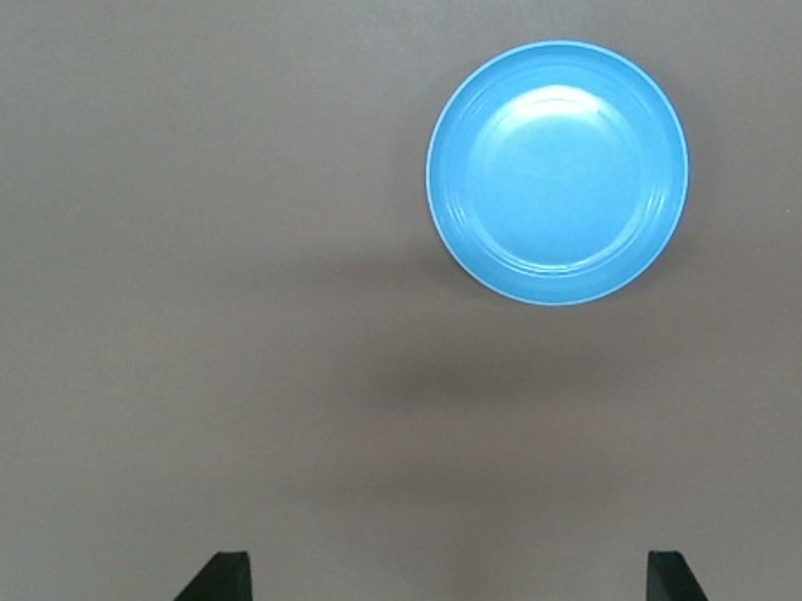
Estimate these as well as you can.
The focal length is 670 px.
the blue plate at pixel (555,156) along-axis offset from fingertips: 14.6 inches
TCP lateral offset to the blue plate at pixel (555,156): Right: 2.2 inches
